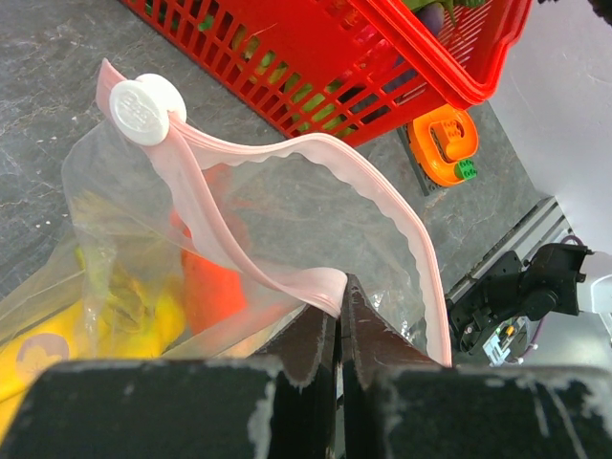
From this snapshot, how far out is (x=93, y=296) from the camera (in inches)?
13.31

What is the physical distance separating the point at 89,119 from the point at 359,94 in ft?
0.823

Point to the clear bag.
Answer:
(115, 191)

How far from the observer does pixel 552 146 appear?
0.724 m

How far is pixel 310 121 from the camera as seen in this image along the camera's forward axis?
17.36 inches

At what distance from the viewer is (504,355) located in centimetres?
58.3

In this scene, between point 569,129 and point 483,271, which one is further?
point 569,129

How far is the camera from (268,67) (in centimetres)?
41.1

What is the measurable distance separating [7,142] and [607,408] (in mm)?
441

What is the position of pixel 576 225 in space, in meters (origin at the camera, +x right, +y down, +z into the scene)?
(0.527, -0.009, 0.755)

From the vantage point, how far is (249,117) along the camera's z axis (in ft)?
1.584

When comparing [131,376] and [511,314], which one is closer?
[131,376]

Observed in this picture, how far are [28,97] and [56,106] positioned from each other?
0.070 ft

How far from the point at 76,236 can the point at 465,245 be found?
1.626ft

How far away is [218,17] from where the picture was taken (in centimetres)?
38.2

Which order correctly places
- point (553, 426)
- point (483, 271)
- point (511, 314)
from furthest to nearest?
point (483, 271)
point (511, 314)
point (553, 426)

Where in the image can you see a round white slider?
[142,96]

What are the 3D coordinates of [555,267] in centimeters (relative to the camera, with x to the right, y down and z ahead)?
(30.7, 4.6, 48.0)

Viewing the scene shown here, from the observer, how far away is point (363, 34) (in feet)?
1.071
